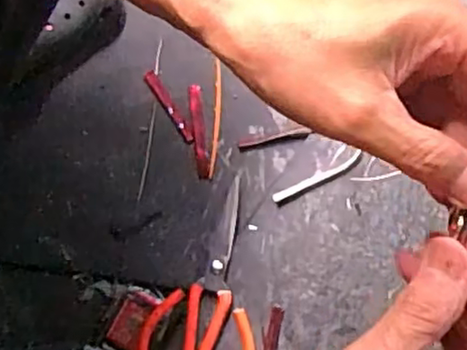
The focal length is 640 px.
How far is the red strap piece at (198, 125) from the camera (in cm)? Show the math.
Edge pixels: (193, 84), (204, 178)
True span ≈ 10.4 cm
Span in pixels = sqrt((204 - 193)^2 + (178 - 84)^2) = 95 px
Depth = focal length * true span / span in pixels = 640 * 10.4 / 95 = 70.1 cm
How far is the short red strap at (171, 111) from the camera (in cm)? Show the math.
Edge pixels: (146, 71), (192, 143)
True span ≈ 9.4 cm
Span in pixels = sqrt((192 - 146)^2 + (143 - 71)^2) = 85 px
Depth = focal length * true span / span in pixels = 640 * 9.4 / 85 = 70.8 cm
